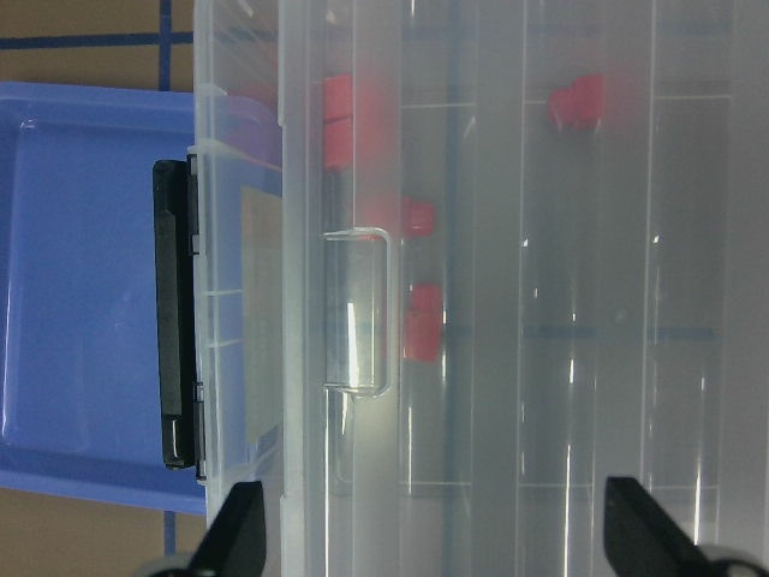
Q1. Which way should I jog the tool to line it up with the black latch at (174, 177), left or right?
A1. Left

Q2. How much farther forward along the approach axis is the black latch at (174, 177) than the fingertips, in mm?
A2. 156 millimetres

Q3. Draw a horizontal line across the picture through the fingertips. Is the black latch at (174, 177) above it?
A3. Yes

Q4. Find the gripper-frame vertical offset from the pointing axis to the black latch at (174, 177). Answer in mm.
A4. Up 102 millimetres

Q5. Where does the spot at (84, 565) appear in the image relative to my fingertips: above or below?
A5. Below

